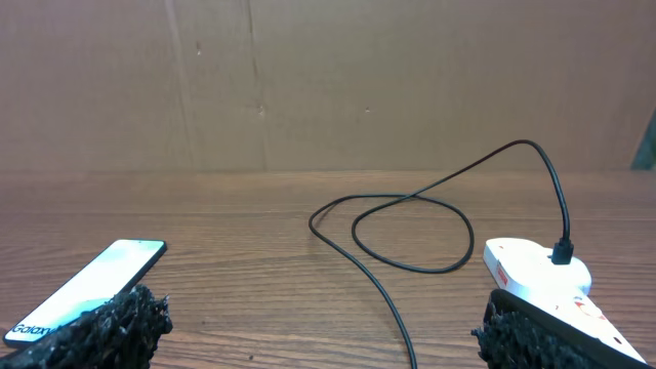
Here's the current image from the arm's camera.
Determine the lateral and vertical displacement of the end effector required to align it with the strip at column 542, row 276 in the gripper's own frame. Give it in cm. right by 18.5 and down by 11.9
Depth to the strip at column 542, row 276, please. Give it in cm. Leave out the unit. 28.2
